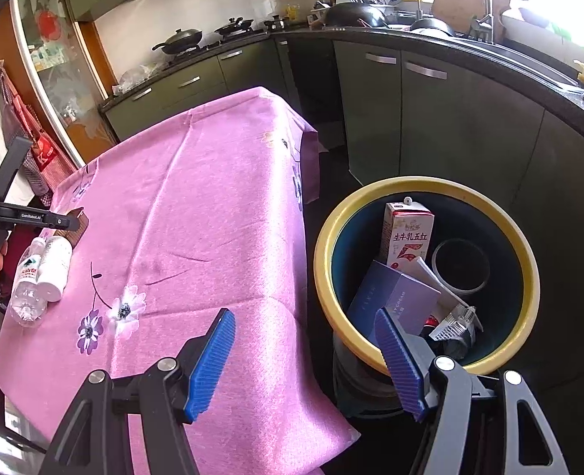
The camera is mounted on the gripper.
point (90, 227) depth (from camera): 11.9 inches.
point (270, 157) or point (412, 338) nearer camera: Point (412, 338).
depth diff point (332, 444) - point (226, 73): -51.2 inches.
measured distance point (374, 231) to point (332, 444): 9.5 inches.
